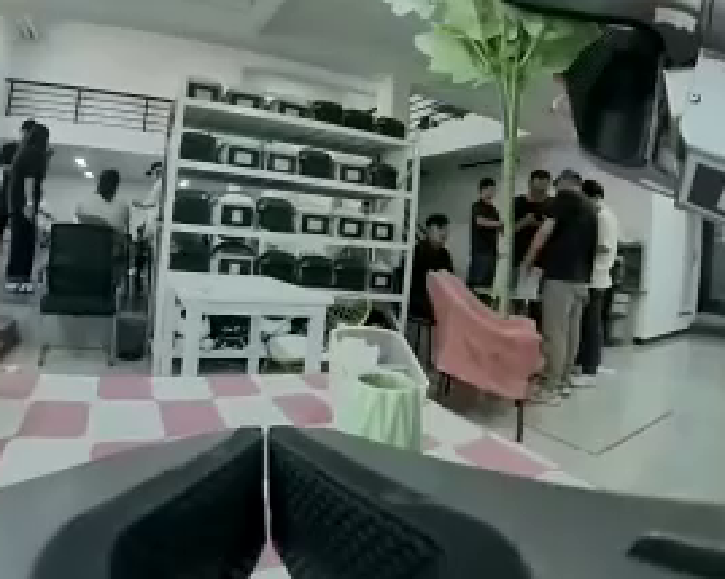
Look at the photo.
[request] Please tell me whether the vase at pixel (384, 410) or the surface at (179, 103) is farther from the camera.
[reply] surface at (179, 103)
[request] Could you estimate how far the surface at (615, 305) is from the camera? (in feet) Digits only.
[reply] 17.1
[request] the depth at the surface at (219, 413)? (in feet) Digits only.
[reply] 1.4
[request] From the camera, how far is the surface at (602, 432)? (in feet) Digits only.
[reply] 7.9
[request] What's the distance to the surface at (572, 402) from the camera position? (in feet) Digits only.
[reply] 9.7
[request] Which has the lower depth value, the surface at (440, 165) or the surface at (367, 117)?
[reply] surface at (367, 117)
